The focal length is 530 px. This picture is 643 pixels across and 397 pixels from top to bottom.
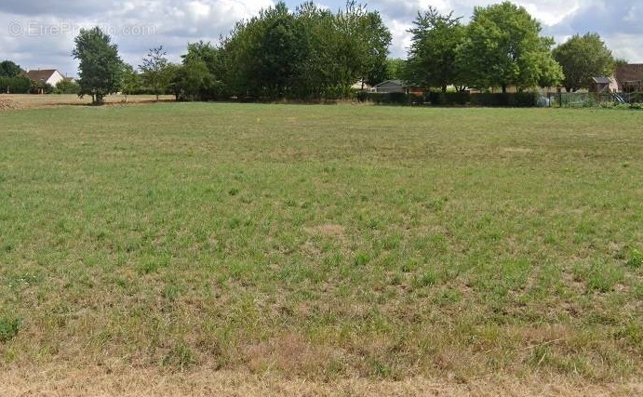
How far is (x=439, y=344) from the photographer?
3.89 metres

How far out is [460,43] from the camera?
5785 centimetres

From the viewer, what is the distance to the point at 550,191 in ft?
31.6

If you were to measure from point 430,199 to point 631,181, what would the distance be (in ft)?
15.0

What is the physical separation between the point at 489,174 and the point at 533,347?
8.16 meters

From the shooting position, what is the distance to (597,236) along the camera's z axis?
263 inches

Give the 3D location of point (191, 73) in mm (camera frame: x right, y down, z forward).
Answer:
(-16572, -15861, 67110)

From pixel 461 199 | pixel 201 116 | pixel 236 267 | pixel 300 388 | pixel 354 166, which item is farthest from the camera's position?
pixel 201 116

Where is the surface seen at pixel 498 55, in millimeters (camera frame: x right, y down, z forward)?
(18322, -14850, 54733)

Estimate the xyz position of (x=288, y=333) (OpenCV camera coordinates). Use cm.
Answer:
(-26, 106, 415)

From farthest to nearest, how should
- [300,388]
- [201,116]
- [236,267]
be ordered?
[201,116] → [236,267] → [300,388]

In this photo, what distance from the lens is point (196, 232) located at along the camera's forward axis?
6833mm

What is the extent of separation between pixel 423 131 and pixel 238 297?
61.7 feet

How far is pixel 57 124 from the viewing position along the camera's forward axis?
89.8 feet

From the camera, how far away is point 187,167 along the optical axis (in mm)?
12386

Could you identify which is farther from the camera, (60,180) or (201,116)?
(201,116)

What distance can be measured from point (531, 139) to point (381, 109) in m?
28.6

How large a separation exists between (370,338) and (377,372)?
0.47 m

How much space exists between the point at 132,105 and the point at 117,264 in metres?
52.2

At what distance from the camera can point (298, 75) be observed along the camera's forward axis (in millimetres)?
64133

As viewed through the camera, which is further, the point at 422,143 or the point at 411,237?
the point at 422,143

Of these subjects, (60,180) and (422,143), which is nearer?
(60,180)

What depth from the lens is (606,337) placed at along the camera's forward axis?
13.2ft
